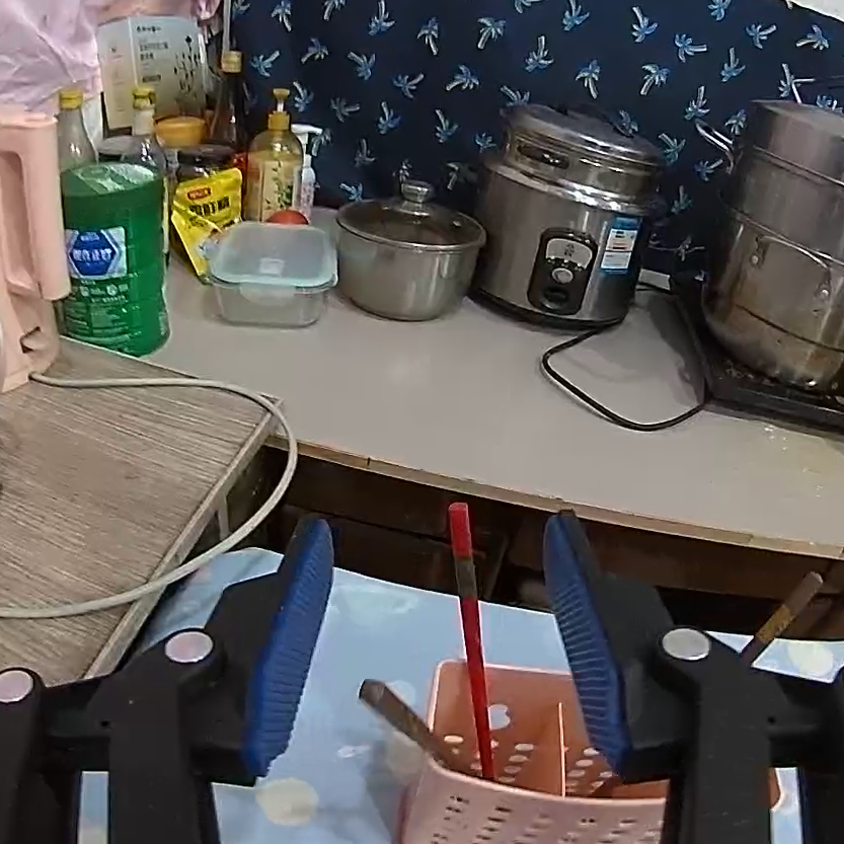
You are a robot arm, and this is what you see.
- Teleop here, how wide is the small steel pot at (408, 256) so I can set the jaws in inches?
- Best guess: 6.9 inches.
- How far is the blue patterned cloth at (402, 42) from where the picture was taken in inches?
- Looks like 36.7 inches.
- Tell me which of the pink perforated holder at (532, 829) and the rice cooker at (571, 193) is more distant from the lens.
- The rice cooker is the farther one.
